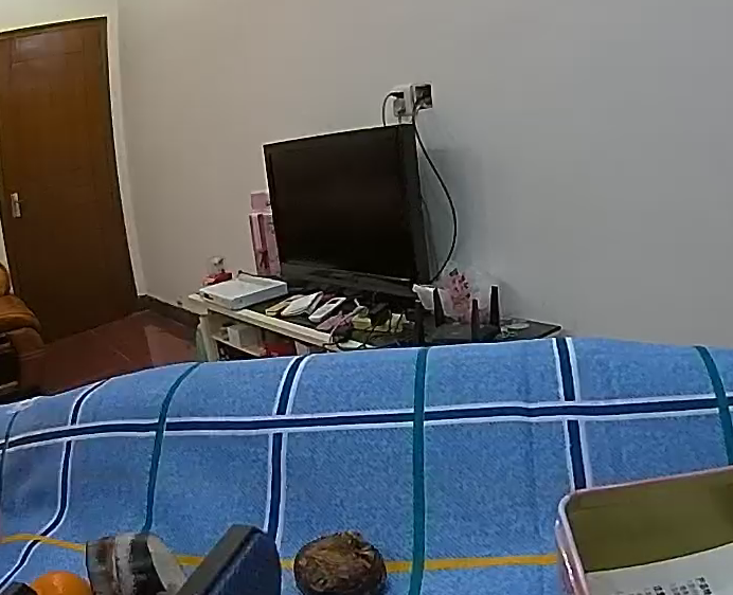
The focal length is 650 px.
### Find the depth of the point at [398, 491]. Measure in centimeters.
Approx. 31.0 cm

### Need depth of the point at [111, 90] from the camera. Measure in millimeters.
Approx. 4251 mm

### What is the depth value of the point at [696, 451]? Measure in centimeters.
Approx. 28.0 cm

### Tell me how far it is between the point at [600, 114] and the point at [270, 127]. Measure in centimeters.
Approx. 154.7 cm

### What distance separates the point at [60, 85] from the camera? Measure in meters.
Approx. 4.023 m

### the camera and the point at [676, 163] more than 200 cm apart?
No

